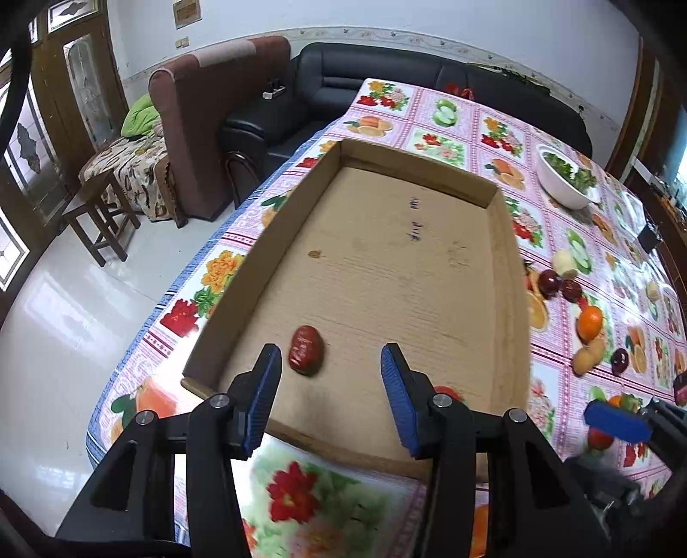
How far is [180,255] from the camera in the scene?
4.164 ft

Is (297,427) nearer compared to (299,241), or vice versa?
(297,427)

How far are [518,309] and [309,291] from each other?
169mm

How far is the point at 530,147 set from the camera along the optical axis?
0.37 metres

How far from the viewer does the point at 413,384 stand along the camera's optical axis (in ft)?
0.29

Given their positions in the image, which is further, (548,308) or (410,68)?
(410,68)

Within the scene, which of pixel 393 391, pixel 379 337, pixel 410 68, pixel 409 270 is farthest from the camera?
pixel 410 68

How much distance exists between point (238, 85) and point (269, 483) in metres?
1.51

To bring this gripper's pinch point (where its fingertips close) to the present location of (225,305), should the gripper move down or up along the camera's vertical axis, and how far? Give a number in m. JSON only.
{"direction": "up", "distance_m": 0.019}

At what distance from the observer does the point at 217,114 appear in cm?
102.6

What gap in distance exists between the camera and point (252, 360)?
6.79 inches

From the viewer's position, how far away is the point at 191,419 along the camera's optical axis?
0.07 meters

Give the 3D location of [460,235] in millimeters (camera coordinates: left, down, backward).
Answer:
(-134, -47, -248)

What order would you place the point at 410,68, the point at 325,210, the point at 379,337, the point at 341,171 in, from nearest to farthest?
the point at 379,337 < the point at 325,210 < the point at 341,171 < the point at 410,68

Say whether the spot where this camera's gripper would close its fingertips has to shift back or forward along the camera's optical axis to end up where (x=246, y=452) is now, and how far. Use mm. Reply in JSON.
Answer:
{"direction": "back", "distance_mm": 68}

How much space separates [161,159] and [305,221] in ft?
4.61

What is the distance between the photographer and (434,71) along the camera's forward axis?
3.224 ft

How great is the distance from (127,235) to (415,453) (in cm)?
194.8

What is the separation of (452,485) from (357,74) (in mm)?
1609

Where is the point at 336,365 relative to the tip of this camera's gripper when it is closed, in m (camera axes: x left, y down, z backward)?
(-0.004, 0.021, -0.042)

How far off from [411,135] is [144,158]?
158.1cm

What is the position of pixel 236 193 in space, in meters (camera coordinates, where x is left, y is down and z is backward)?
(0.527, -0.491, -1.356)

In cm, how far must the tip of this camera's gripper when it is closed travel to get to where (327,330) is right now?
5.6

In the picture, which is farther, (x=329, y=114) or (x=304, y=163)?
(x=329, y=114)

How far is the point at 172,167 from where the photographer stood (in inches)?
43.15

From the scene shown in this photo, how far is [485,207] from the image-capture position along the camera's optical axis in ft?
0.92

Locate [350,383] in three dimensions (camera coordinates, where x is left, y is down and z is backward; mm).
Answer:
(-13, 67, -165)
